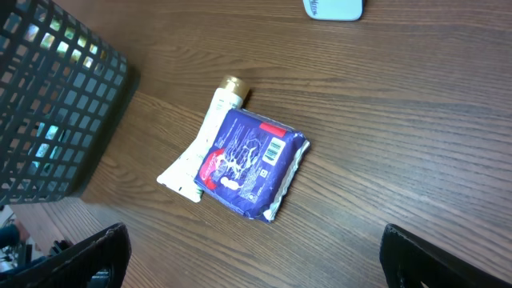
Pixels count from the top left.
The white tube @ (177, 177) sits 415 mm from the camera.
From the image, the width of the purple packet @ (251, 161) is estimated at 121 mm.
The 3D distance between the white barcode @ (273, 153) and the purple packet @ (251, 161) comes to 32 mm.
